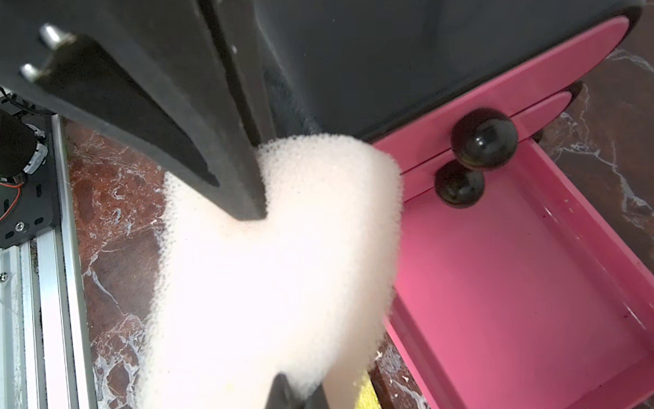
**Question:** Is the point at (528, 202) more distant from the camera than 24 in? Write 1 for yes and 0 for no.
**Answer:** 0

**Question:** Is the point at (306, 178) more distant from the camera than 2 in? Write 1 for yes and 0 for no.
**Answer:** 1

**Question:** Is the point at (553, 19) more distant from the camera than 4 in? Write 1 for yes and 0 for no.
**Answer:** 1

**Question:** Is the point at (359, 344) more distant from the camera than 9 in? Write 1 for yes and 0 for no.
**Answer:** 0

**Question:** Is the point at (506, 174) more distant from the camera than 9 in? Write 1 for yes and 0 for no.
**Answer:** 1

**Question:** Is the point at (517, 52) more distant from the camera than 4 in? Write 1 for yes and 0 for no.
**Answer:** 1

